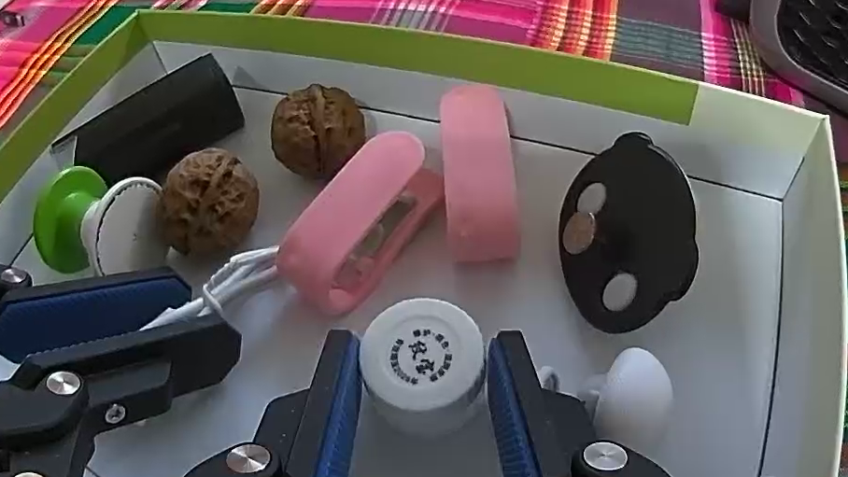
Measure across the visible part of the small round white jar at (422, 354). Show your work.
Real size ≈ 2.9 cm
Opposite edges: (422, 298), (422, 434)
Apparent size = 434 - 298 = 136 px
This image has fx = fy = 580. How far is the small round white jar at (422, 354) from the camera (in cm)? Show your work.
Depth = focal length · real size / apparent size = 580 · 2.9 / 136 = 12.4 cm
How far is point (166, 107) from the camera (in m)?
0.168
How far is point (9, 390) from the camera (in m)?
0.085
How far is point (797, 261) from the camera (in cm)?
12.2
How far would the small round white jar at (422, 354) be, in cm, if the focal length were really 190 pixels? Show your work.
Depth = focal length · real size / apparent size = 190 · 2.9 / 136 = 4.1 cm
